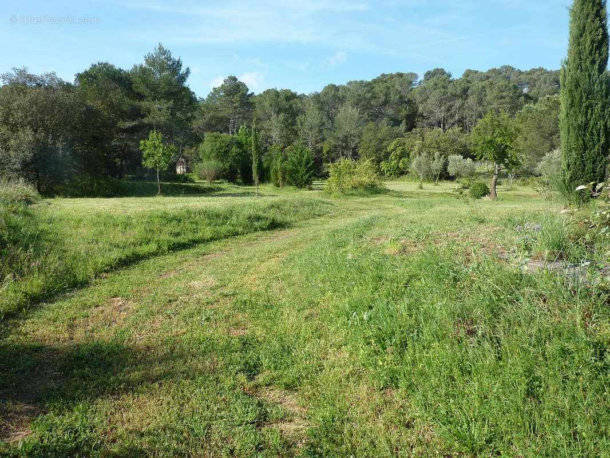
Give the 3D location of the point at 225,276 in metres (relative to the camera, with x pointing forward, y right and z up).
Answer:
(5.89, -1.39, -0.82)

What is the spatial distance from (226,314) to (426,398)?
2641 mm

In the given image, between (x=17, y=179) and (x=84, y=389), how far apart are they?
18354 mm

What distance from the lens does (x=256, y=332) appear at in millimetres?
3791

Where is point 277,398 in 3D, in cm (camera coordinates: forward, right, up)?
(274, -23, -138)

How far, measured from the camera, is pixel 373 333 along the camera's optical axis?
3.25m

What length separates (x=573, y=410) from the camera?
2.01 meters

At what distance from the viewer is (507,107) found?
55.9 m

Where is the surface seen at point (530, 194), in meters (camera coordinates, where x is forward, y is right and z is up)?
(25.00, 16.65, 2.56)

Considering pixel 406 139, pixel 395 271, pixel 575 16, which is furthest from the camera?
pixel 406 139

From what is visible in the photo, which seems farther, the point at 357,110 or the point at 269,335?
the point at 357,110

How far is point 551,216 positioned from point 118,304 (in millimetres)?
6413

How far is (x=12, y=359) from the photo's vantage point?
3148mm

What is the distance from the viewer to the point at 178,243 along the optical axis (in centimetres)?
796

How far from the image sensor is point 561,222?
418cm

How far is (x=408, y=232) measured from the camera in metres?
5.98

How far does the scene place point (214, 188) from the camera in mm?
27625

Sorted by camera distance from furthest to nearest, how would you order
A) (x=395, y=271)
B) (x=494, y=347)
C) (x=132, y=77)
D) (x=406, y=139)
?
(x=406, y=139), (x=132, y=77), (x=395, y=271), (x=494, y=347)

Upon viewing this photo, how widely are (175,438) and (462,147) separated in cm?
4986

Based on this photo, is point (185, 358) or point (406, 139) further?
point (406, 139)

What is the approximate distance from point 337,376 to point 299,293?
6.60 feet

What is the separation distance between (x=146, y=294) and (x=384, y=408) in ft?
12.6

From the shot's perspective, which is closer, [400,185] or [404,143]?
[400,185]
